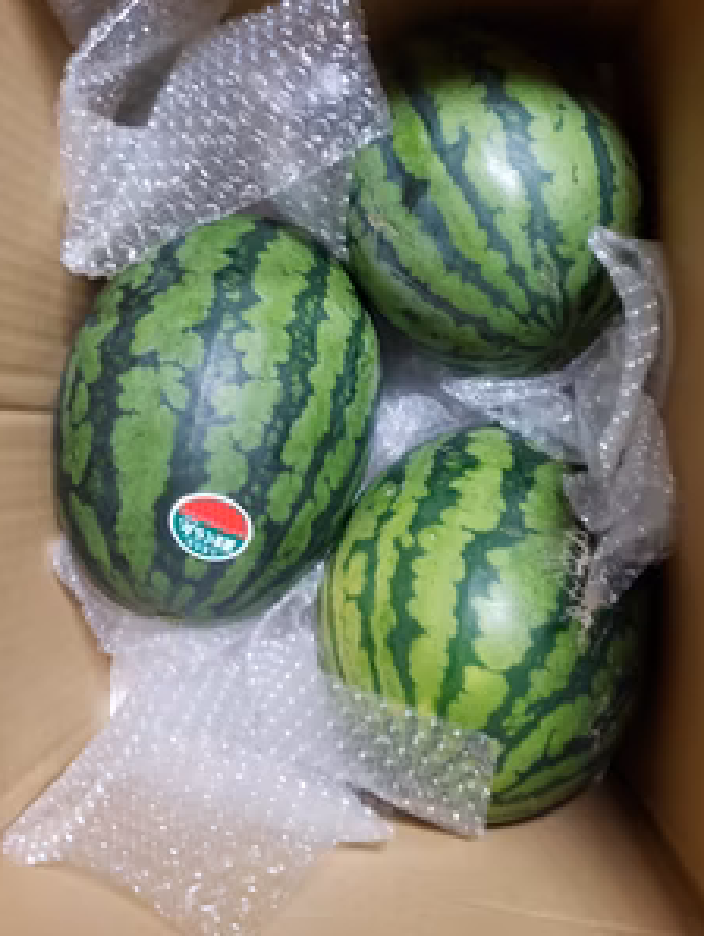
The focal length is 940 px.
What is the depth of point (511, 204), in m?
0.391
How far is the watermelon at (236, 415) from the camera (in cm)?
46.2
